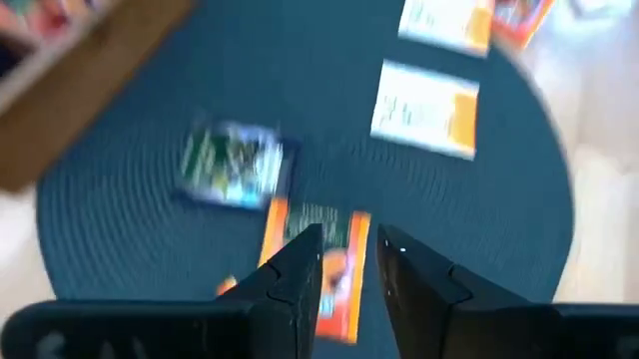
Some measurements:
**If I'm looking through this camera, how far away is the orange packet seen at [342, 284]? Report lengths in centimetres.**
20.4 centimetres

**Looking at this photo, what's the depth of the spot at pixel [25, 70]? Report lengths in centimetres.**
17.8 centimetres

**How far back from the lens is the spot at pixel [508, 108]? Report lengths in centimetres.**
27.4 centimetres

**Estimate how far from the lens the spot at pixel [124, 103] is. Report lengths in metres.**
0.235 metres

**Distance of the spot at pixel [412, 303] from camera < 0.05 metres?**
nope

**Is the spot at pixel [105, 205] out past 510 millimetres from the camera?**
nope

